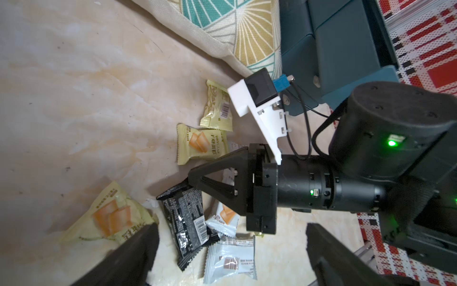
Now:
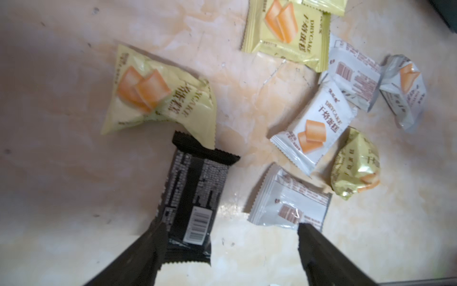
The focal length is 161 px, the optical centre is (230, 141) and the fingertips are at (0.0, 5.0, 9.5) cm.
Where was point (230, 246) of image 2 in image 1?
out of view
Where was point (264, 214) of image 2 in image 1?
[214, 272]
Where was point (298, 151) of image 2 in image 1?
[223, 224]
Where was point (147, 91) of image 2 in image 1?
[115, 221]
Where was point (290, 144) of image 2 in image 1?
[217, 222]
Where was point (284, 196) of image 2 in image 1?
[224, 252]
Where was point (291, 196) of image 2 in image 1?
[228, 250]
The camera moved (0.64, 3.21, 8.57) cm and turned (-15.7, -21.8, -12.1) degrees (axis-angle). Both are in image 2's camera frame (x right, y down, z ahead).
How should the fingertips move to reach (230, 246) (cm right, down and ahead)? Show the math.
Same point in image 1: out of view, so can't triangulate
Estimated depth ~ 14.7 cm
Right of the camera ~ 0.0 cm
Down from the camera ~ 9.0 cm
From the fingertips = (right, down, depth) - fingertips = (0.0, 9.0, 14.7) - (0.0, 5.0, 9.5) = (0.0, 4.0, 5.2) cm
Would the fingertips close on that exact spot? no
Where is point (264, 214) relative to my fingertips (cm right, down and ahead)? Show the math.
Same point in image 1: (214, 272)
Lens distortion: small
With the camera's turn undone = (214, 272) rotated by (15.7, 21.8, 12.1) degrees = (255, 212)
Disparity in x = 255 - 264 = -9 px, too small to triangulate
Estimated depth ~ 14.2 cm
Right of the camera ~ 3.0 cm
Down from the camera ~ 6.0 cm
From the fingertips = (right, down, depth) - fingertips = (3.0, 6.0, 14.2) - (0.0, 5.0, 9.5) = (3.0, 1.0, 4.7) cm
Would the fingertips close on that exact spot? no
